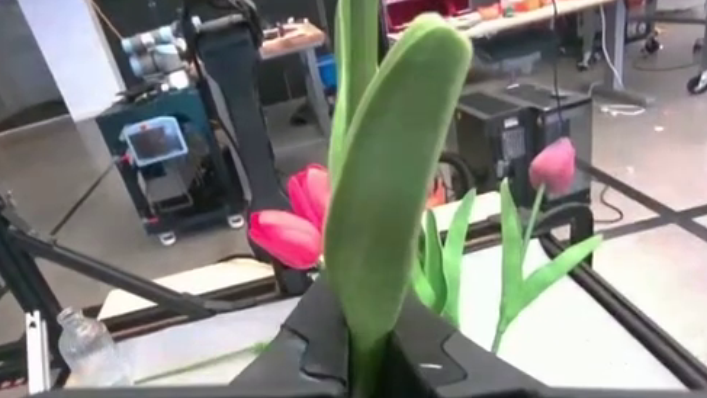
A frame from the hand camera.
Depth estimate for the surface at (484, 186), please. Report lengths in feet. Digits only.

7.9

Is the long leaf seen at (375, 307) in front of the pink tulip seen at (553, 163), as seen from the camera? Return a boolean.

true

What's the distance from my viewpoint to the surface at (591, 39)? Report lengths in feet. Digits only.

12.5

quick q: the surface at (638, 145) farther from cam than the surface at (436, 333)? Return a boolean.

true

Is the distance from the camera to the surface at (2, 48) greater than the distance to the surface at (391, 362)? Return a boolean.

true

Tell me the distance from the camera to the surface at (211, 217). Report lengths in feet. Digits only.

9.3

